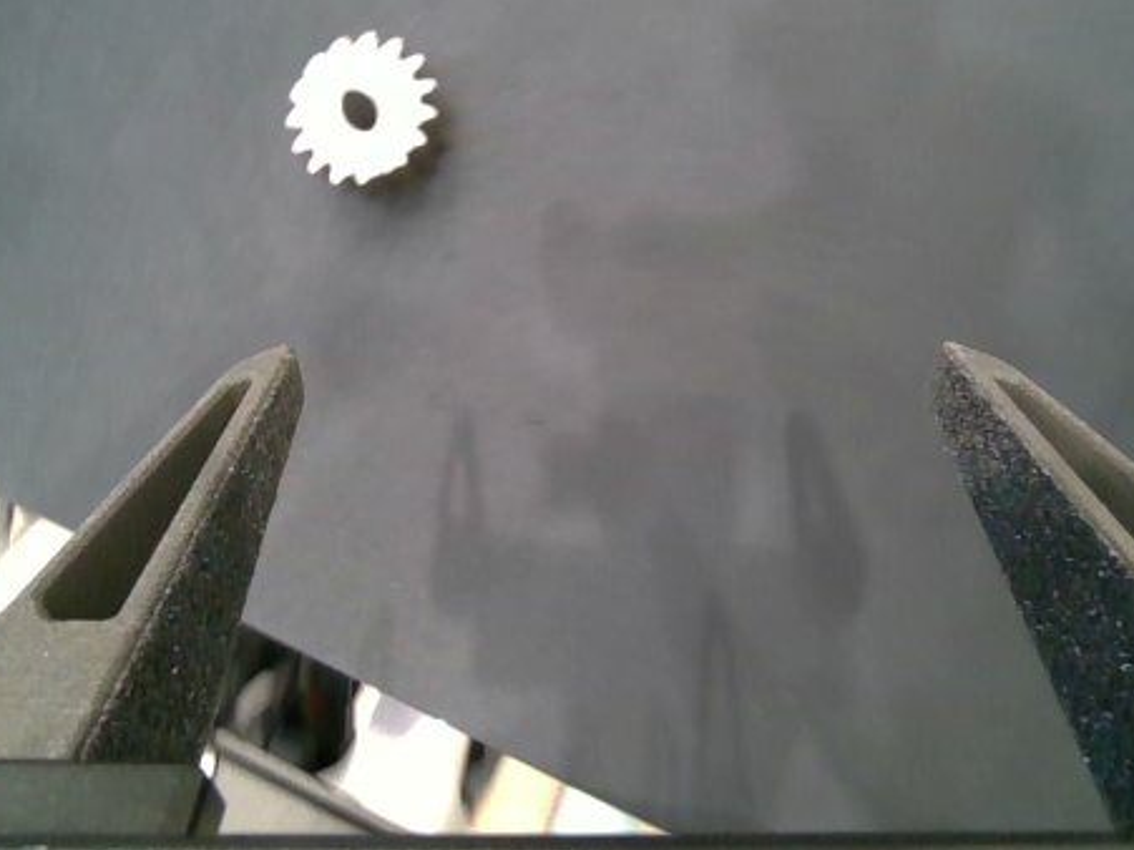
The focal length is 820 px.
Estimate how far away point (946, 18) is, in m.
0.24
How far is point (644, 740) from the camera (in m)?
0.26
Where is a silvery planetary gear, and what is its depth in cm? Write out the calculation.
Pixel: (360, 109)
Edge pixels: (309, 168), (407, 56)
Apparent size = sqrt((407 - 309)^2 + (168 - 56)^2) = 149 px
Actual size: about 4.4 cm
Depth = focal length * actual size / apparent size = 820 * 4.4 / 149 = 24.2 cm
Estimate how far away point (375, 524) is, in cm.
26.9
